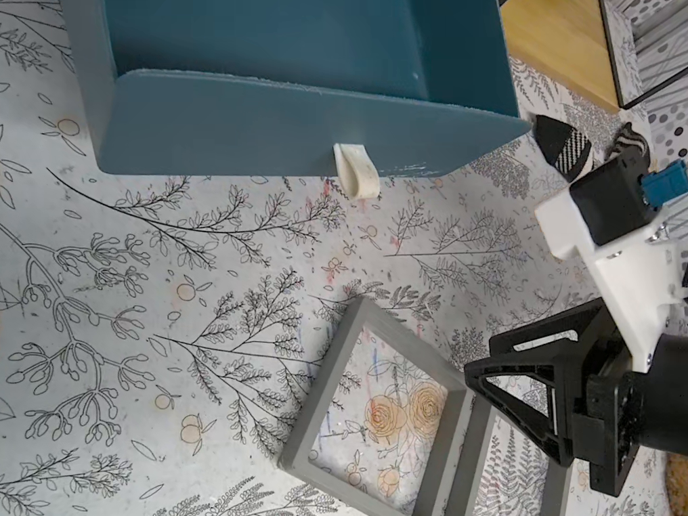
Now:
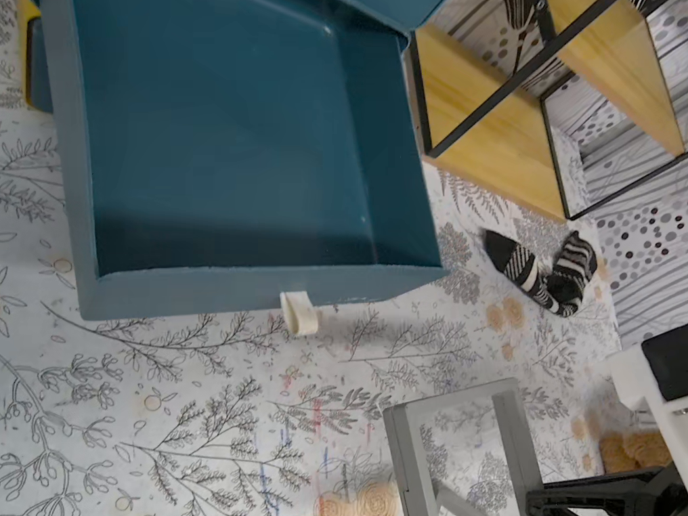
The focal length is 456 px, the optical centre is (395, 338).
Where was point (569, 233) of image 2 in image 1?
[621, 126]
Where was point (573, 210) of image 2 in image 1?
[626, 98]
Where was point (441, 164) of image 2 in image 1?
hidden
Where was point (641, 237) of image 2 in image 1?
out of view
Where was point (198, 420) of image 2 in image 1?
[237, 313]
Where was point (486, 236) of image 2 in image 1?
[536, 122]
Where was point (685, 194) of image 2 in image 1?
out of view
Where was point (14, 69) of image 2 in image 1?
out of view
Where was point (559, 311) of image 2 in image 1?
hidden
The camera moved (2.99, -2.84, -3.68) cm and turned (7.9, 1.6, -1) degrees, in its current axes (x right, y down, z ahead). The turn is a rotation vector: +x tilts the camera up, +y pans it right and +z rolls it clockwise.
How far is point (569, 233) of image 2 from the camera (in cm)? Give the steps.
In image 1: (621, 126)
Lens distortion: small, but non-square pixels can throw off triangulation
Estimated depth ≈ 71.3 cm
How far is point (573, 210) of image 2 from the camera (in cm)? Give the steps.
In image 1: (626, 98)
Lens distortion: small, but non-square pixels can throw off triangulation
Estimated depth ≈ 74.2 cm
